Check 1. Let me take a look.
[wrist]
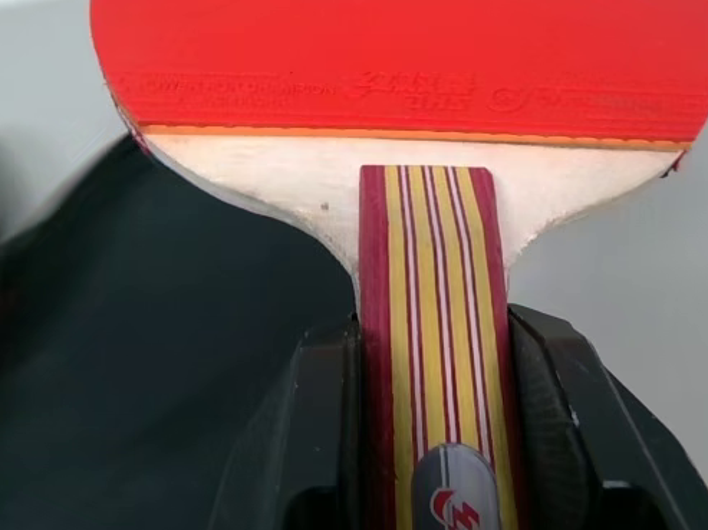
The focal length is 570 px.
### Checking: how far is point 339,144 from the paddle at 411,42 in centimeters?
Estimated: 2.8 cm.

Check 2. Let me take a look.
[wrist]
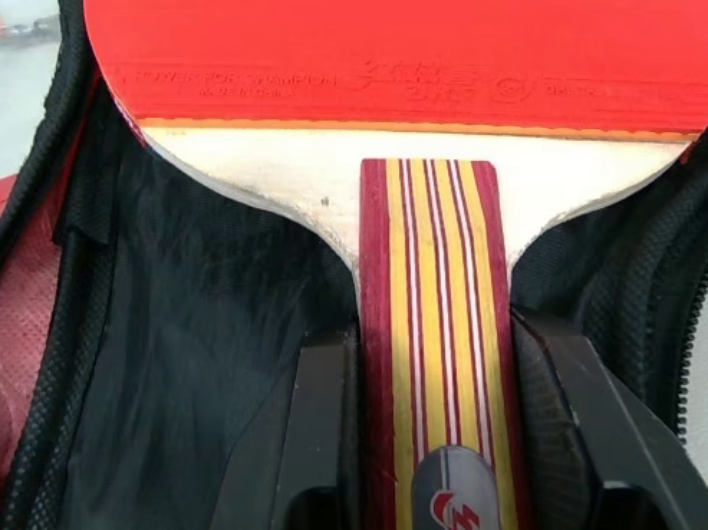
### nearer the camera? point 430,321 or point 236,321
Point 430,321, by the look of it.

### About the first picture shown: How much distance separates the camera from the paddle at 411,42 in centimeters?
11.8 cm from the camera.

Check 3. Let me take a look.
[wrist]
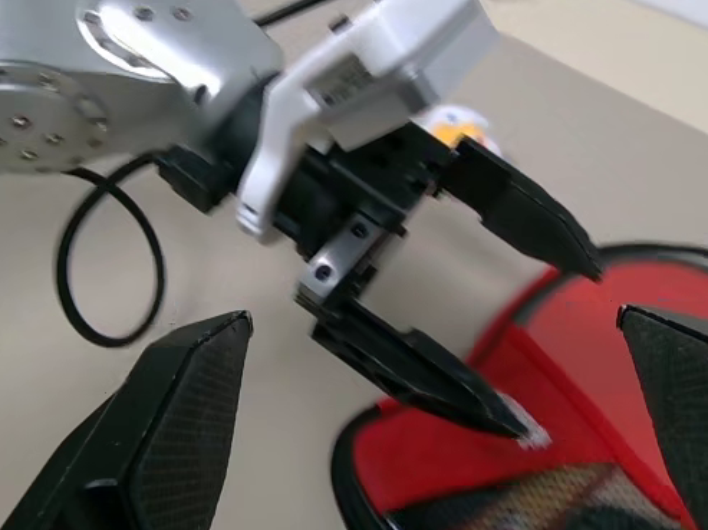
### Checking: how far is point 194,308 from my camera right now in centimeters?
Around 30.7 cm.

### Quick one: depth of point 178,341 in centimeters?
Around 8.4 cm.

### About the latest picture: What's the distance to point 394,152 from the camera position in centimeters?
That's 19.7 cm.

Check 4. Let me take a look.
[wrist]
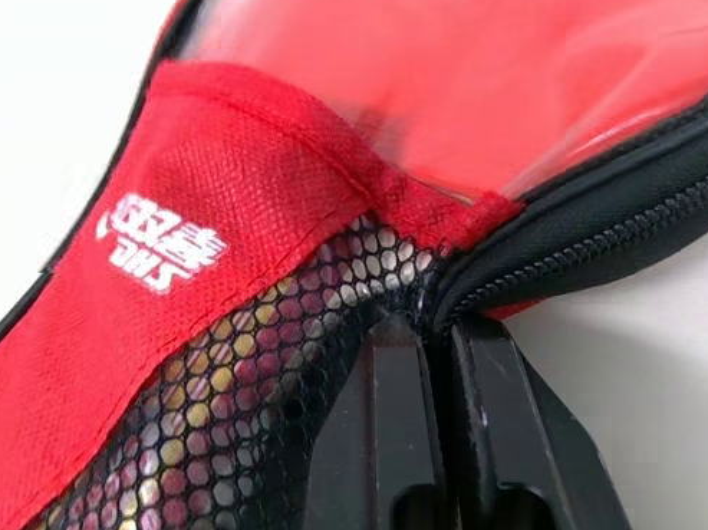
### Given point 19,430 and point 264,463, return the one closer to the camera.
Going with point 264,463.

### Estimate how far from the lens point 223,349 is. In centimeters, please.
It's 9.2 cm away.

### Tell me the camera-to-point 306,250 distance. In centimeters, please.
About 9.6 cm from the camera.

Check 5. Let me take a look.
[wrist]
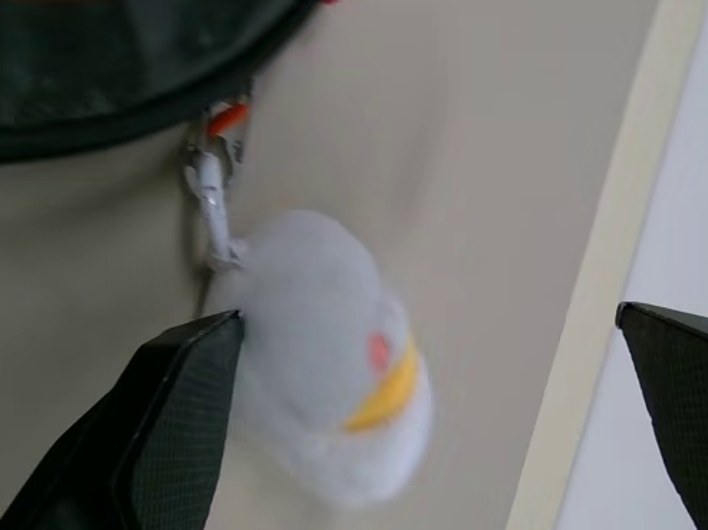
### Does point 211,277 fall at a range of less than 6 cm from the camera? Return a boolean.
False

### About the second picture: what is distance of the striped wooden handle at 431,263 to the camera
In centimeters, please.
About 9.1 cm from the camera.

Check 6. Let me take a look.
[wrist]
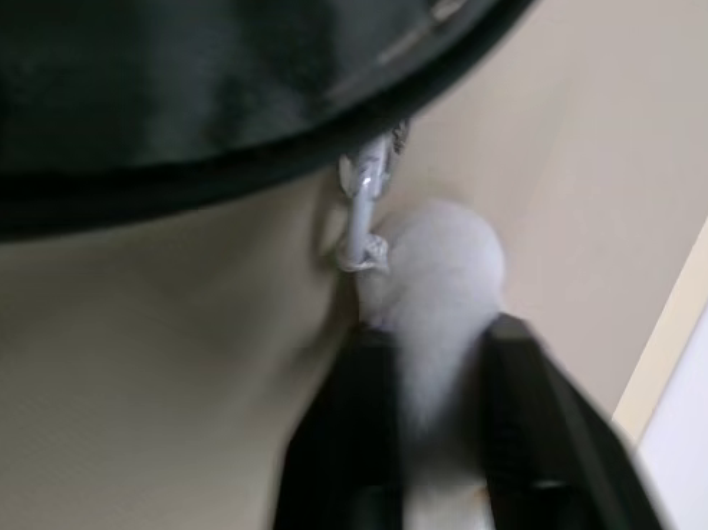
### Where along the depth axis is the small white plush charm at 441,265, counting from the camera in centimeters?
9.1 cm, roughly.

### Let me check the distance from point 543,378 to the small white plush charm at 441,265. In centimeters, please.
It comes to 2.6 cm.

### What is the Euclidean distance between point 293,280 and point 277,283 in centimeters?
Somewhere around 0.3 cm.

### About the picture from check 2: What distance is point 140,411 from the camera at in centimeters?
12.1 cm.

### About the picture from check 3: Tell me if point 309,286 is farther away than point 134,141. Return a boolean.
False

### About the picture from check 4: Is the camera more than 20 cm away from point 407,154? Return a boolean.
False

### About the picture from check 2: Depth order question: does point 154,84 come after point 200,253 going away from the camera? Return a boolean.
False

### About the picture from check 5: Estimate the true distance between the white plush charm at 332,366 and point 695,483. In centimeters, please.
Estimated: 6.5 cm.

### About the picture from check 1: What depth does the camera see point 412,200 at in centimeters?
Point 412,200 sits about 10.2 cm away.

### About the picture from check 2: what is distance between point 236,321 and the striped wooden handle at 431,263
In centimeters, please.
About 5.4 cm.

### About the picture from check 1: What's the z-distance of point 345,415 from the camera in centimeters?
Roughly 6.5 cm from the viewpoint.

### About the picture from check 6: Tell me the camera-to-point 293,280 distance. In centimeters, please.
Somewhere near 10.2 cm.

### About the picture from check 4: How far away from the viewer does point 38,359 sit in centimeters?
Roughly 11.5 cm from the viewpoint.

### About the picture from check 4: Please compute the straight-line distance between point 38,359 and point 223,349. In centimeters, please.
My estimate is 4.8 cm.

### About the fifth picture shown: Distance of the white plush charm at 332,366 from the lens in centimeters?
Depth: 11.5 cm.

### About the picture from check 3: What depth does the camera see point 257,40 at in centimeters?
Its depth is about 20.7 cm.

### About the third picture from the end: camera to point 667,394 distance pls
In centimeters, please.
About 9.2 cm.

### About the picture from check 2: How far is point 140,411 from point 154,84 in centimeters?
They're about 6.7 cm apart.

